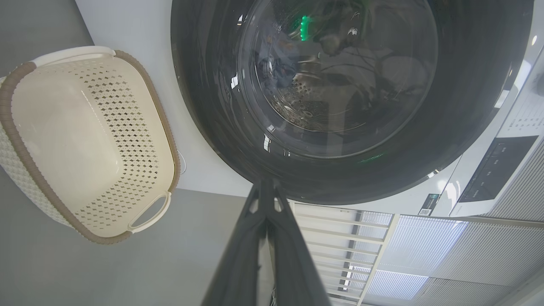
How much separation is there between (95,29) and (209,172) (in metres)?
0.35

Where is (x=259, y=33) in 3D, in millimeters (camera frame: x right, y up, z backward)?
(-19, 179, -319)

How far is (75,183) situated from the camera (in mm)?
369

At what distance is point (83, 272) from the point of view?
0.36m

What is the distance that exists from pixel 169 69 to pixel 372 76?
342 mm

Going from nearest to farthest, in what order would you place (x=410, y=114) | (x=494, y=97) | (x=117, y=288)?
1. (x=494, y=97)
2. (x=410, y=114)
3. (x=117, y=288)

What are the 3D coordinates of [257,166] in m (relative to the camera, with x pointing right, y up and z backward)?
(-0.027, -0.035, -0.389)

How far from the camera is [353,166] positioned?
364mm

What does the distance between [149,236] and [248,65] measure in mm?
483

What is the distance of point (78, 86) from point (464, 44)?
588mm

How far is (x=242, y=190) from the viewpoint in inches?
19.55

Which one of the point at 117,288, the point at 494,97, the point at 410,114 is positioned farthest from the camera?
the point at 117,288

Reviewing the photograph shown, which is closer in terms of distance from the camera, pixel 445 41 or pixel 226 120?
pixel 445 41

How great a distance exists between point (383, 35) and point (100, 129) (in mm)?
541

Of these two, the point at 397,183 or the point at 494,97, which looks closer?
the point at 494,97

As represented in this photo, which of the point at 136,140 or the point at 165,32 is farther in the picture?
the point at 136,140

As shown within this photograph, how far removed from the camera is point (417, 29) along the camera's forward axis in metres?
0.26

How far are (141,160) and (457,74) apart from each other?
0.58m

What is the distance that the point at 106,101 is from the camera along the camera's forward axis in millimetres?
389

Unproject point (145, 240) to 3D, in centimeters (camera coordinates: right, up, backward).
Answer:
(-31.5, -22.8, -49.9)

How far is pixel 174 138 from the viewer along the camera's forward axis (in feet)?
1.48

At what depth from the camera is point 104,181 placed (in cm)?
42.6

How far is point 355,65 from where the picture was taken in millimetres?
313
